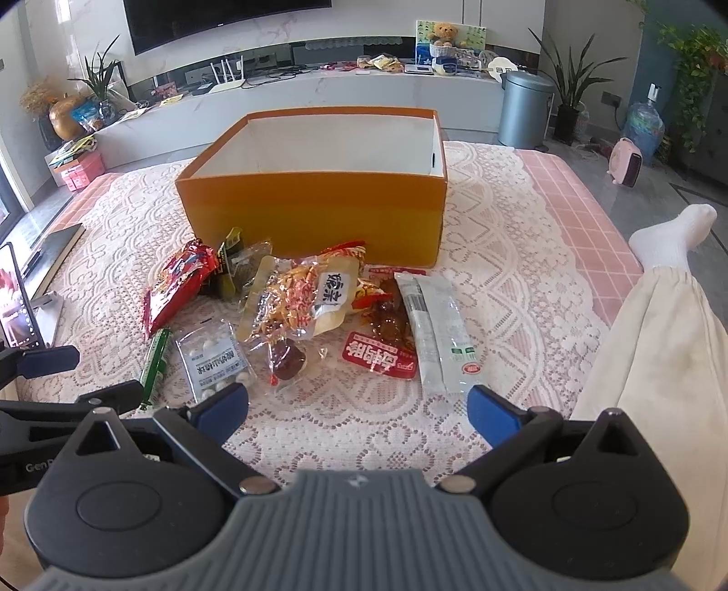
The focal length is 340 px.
Is point (x=128, y=107) out past 3000 millimetres from the camera?
A. No B. Yes
A
does point (x=237, y=258) sit further than 800 millimetres away from the lens
A. No B. Yes
A
Give me the depth of point (x=322, y=25).
A. 2639 millimetres B. 1343 millimetres
B
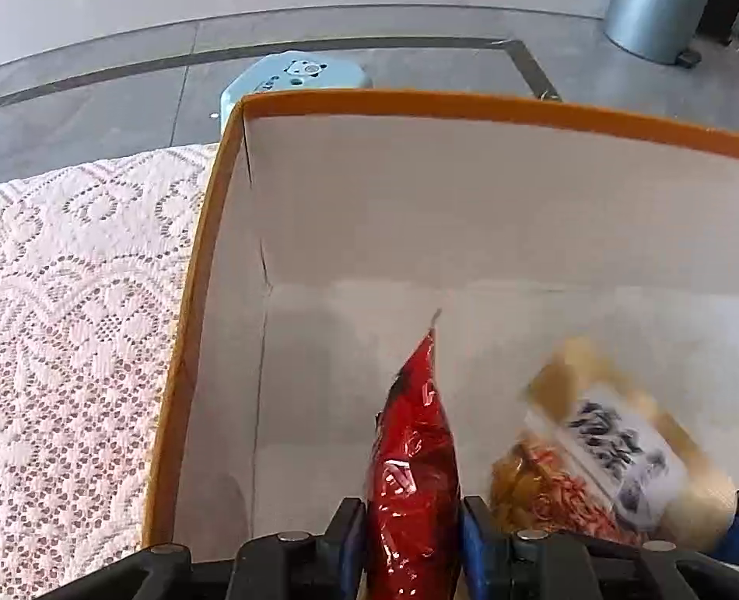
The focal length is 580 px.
Is point (x=212, y=75) out past 2400 millimetres from the camera?
A. Yes B. No
B
does point (x=425, y=43) sit further than 700 millimetres away from the lens
A. Yes B. No
A
Give me the depth of point (x=264, y=472).
A. 109 millimetres B. 28 millimetres C. 55 millimetres D. 218 millimetres
D
